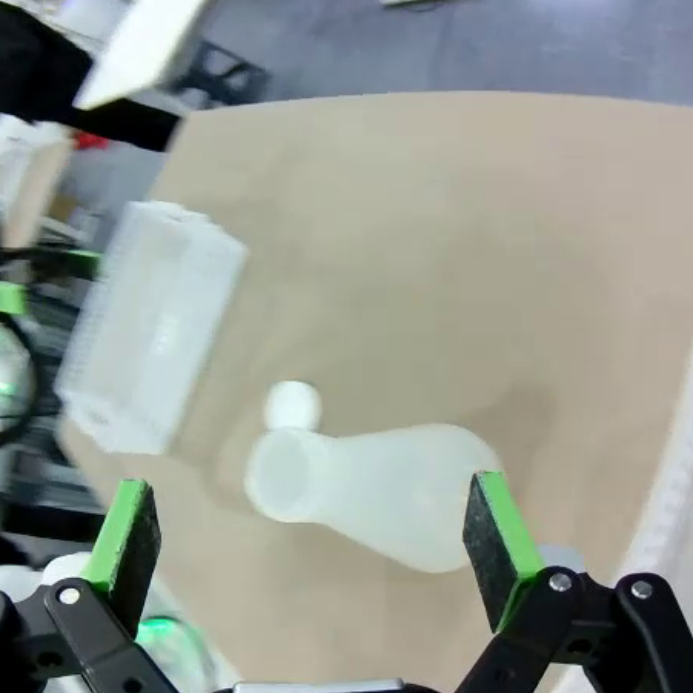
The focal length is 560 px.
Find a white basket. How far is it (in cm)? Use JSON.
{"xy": [109, 372], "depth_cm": 76.2}
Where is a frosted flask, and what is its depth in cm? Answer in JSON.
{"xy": [389, 487], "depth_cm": 28.1}
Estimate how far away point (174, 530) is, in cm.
59.4
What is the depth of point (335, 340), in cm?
50.5
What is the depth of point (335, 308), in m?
0.517
